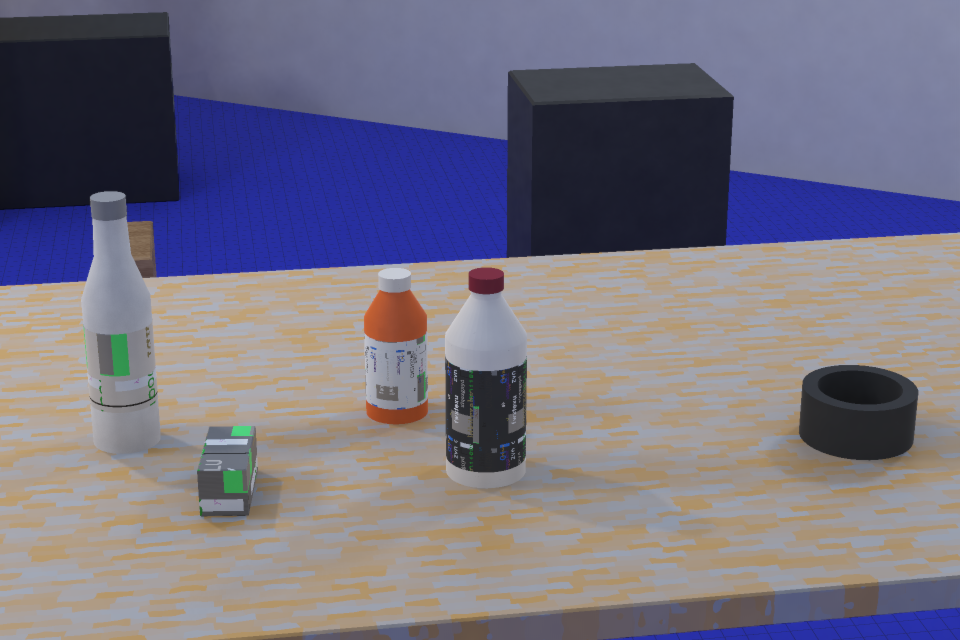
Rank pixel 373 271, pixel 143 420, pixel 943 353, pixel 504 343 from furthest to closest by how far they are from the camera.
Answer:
pixel 373 271 > pixel 943 353 > pixel 143 420 > pixel 504 343

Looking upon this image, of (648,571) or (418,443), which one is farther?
(418,443)

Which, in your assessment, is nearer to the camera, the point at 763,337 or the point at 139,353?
the point at 139,353

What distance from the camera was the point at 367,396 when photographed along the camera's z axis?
5.432ft

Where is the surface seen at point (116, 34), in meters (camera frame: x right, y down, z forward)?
(-0.867, -0.681, 4.241)

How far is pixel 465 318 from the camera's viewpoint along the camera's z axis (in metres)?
1.491

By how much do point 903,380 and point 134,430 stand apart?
69.6 cm

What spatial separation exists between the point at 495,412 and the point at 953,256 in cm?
80.3

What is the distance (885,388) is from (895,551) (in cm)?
24.6

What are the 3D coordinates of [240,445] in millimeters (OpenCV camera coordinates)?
(-203, 106, 1506)

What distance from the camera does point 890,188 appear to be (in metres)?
4.459

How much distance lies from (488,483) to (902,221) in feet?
9.591

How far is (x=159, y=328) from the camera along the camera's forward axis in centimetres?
186.7

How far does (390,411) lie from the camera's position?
1.642m

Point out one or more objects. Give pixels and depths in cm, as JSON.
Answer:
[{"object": "box", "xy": [227, 471], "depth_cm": 146.3}]

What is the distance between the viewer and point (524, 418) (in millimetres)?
1528

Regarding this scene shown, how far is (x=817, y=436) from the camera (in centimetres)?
159.2

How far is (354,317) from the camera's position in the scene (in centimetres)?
189.6
